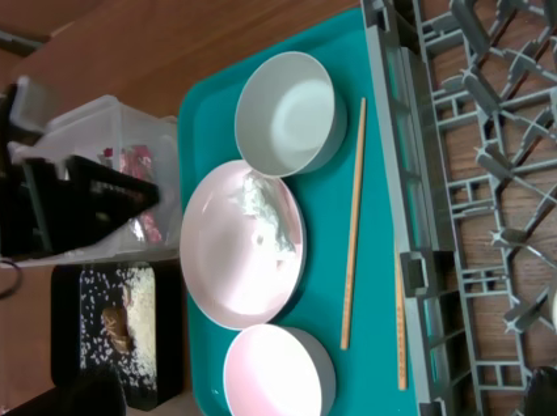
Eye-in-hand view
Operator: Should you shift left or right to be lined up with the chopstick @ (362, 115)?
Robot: right
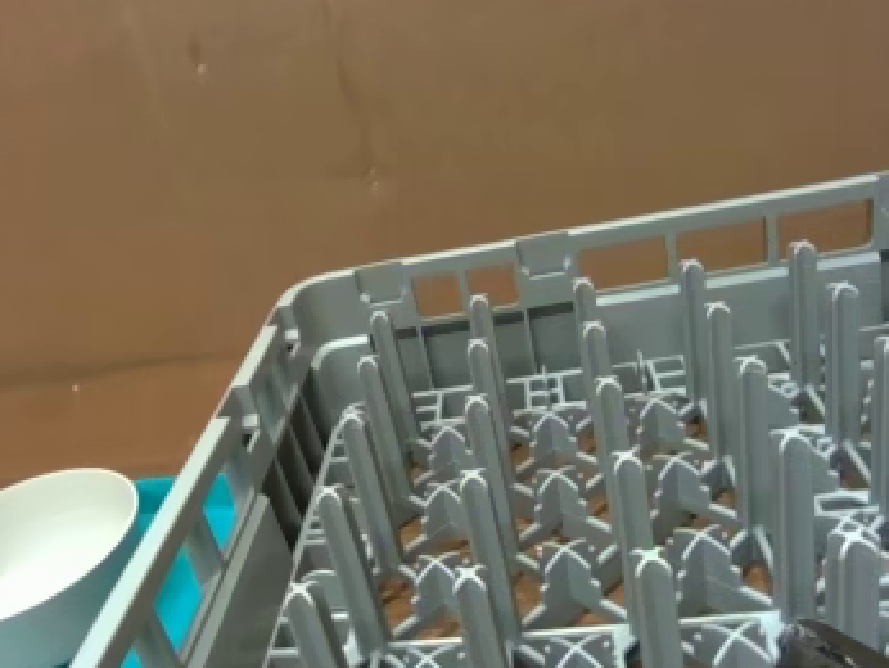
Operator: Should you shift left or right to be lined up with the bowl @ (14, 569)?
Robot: left
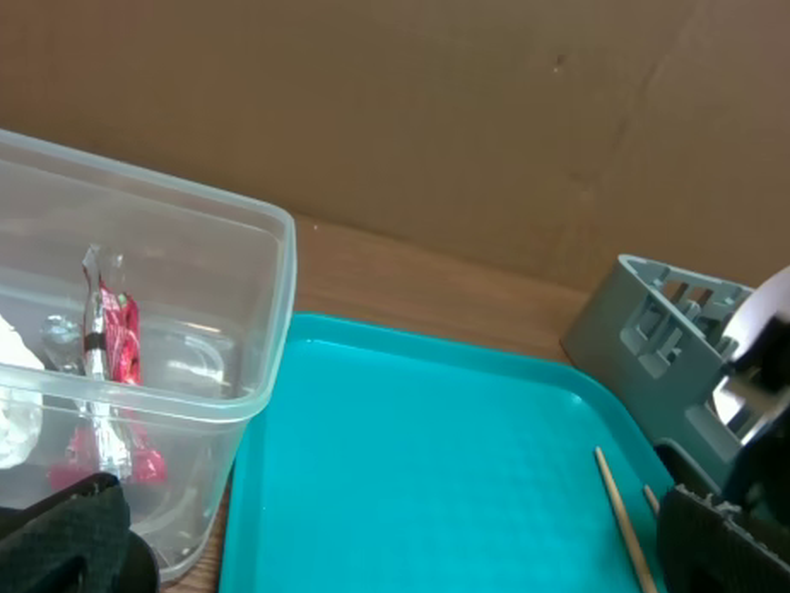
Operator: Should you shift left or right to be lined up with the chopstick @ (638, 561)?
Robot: right
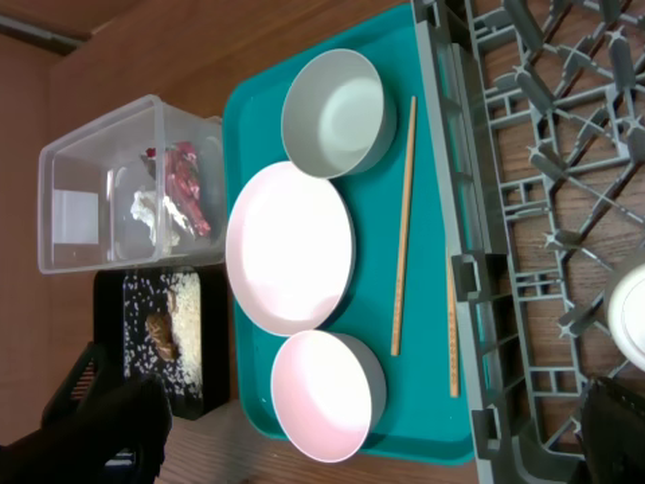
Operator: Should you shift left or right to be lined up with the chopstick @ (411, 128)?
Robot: right
